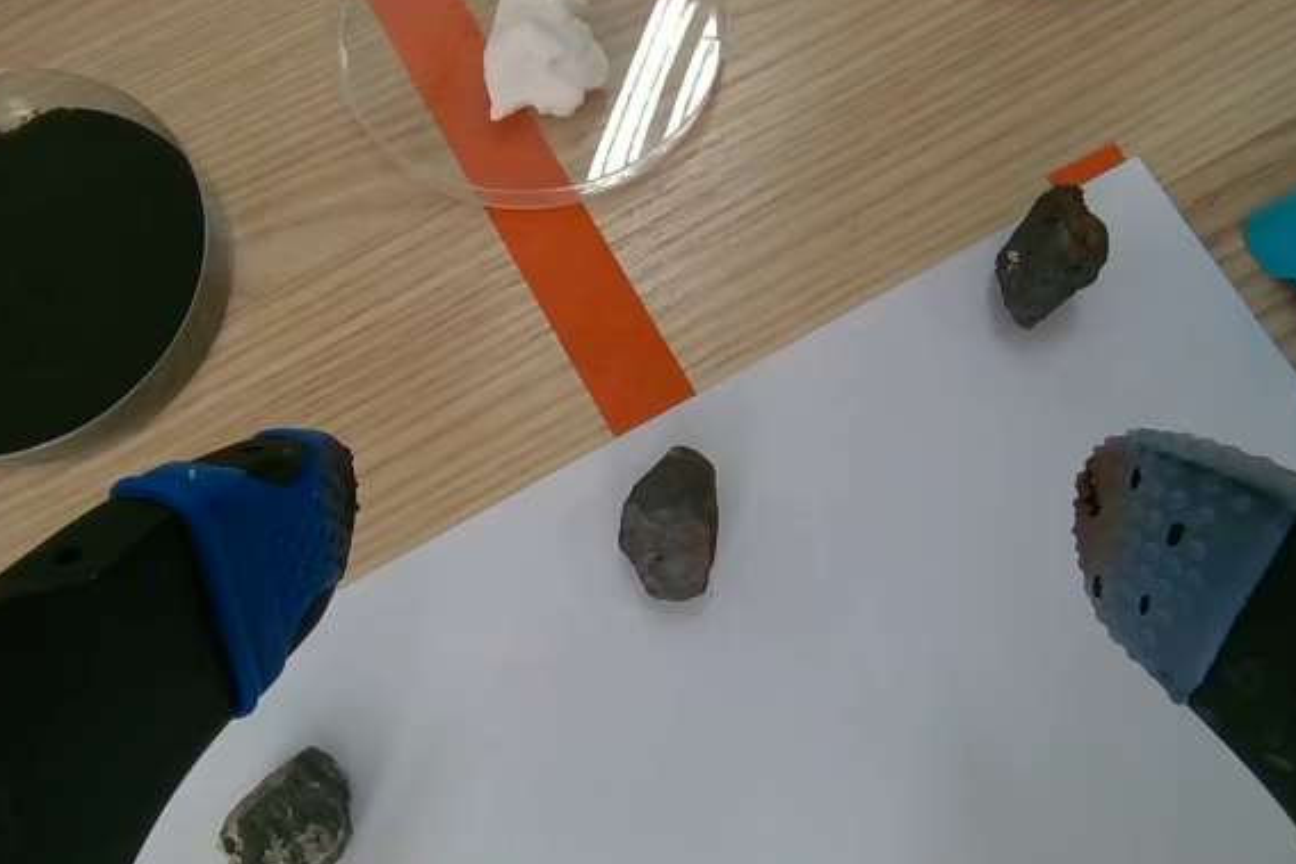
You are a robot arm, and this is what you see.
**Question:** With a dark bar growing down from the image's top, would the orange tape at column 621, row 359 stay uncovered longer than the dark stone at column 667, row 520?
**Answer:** No

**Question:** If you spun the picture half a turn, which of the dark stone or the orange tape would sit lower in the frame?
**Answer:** The orange tape

